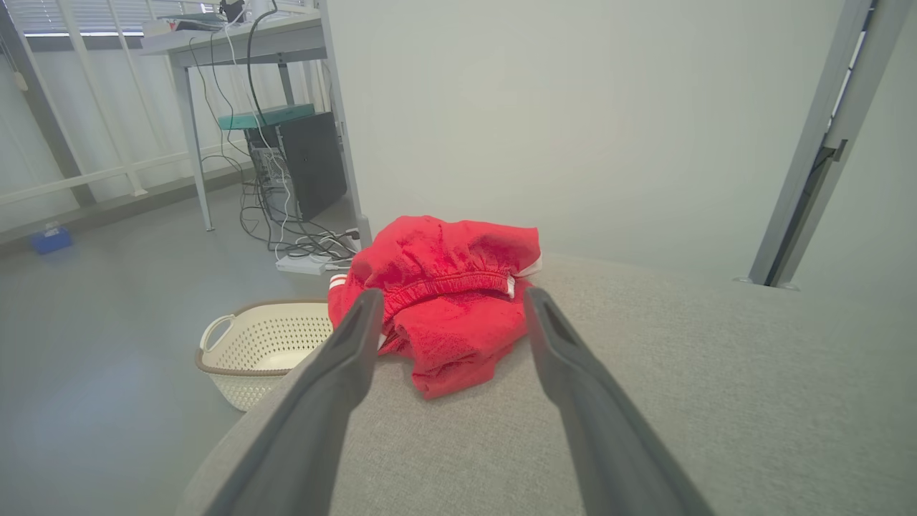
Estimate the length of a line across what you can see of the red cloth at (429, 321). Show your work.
True span ≈ 15.0 cm
Edges: (421, 390), (441, 220)
Span in the image = sqrt((441 - 421)^2 + (390 - 220)^2) = 171 px
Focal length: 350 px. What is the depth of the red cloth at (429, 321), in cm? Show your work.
Distance = focal length * true span / span in the image = 350 * 15.0 / 171 = 30.7 cm
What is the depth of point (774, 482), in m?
0.211
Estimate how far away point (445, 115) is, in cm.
77.3
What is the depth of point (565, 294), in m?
0.413
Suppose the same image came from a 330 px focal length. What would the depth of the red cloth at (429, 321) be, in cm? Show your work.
Distance = focal length * true span / span in the image = 330 * 15.0 / 171 = 28.9 cm
